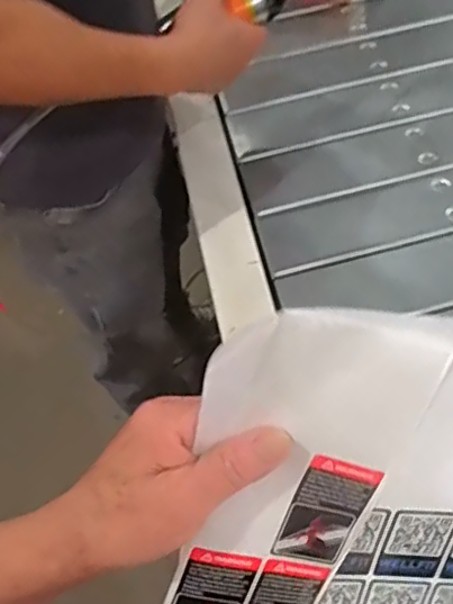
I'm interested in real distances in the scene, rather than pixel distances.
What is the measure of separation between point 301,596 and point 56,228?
0.626m

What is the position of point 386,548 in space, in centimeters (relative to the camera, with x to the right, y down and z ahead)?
(8.1, 12.6, 31.4)

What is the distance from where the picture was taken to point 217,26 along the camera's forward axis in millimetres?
679

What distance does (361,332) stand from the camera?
9.84 inches

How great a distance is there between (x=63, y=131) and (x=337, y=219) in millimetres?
326

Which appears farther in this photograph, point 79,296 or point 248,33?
point 79,296

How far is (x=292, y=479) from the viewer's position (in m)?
0.288

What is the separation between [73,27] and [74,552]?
0.449 meters

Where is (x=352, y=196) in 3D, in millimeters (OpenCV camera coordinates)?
(159, -130, 816)

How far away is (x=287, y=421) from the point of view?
27.3 centimetres

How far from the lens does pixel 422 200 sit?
0.785 meters

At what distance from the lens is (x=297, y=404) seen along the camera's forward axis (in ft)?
0.882

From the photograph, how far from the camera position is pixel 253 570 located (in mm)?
310

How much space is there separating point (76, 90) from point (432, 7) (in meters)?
0.741

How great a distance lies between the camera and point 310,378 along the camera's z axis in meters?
0.261

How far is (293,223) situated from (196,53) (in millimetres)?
222

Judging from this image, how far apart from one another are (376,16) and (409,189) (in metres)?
0.449

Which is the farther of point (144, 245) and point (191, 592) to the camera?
point (144, 245)

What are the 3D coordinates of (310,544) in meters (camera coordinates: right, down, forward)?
(0.041, 0.119, 0.307)

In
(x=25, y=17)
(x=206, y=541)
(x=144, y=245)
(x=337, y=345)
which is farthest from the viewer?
(x=144, y=245)

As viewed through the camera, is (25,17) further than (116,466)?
Yes

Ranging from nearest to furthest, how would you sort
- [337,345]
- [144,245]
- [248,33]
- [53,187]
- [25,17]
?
1. [337,345]
2. [25,17]
3. [248,33]
4. [53,187]
5. [144,245]

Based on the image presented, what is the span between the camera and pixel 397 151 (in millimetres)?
851
